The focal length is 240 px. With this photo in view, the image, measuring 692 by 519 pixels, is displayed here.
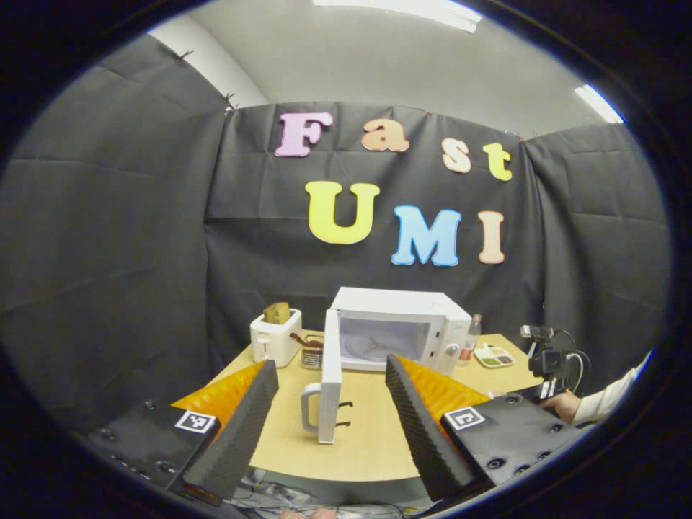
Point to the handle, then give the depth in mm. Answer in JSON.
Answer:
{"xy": [305, 398], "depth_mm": 331}

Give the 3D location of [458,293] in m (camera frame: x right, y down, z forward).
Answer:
(0.645, 0.211, 1.184)

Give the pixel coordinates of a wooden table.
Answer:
(371, 440)

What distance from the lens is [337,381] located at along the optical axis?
1.039ft

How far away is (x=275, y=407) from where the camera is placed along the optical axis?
0.483 metres

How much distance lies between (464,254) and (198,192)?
1.443 m

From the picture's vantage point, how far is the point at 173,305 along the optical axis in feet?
2.469

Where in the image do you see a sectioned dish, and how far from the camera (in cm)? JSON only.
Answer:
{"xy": [494, 355], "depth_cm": 76.0}

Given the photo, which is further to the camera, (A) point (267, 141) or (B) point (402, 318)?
(A) point (267, 141)

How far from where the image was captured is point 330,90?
2.117 meters

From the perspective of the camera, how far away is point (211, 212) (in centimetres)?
102.2

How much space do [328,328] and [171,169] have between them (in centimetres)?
97.2

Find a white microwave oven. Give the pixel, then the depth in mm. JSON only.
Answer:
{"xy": [400, 328], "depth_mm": 833}

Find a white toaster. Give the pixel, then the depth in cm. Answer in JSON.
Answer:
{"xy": [275, 336], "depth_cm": 67.3}

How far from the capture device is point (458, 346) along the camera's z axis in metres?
0.637

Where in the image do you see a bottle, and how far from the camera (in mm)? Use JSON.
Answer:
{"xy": [471, 339], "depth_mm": 725}

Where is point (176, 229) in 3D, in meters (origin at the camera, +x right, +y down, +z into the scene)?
(-0.726, -0.153, 0.790)

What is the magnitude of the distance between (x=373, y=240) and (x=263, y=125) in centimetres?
100.6

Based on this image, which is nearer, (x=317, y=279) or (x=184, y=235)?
(x=184, y=235)

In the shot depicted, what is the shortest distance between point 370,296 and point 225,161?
1.082 metres

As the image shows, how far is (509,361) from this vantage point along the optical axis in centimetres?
68.3

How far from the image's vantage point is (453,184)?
1.148m

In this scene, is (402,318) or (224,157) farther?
(224,157)
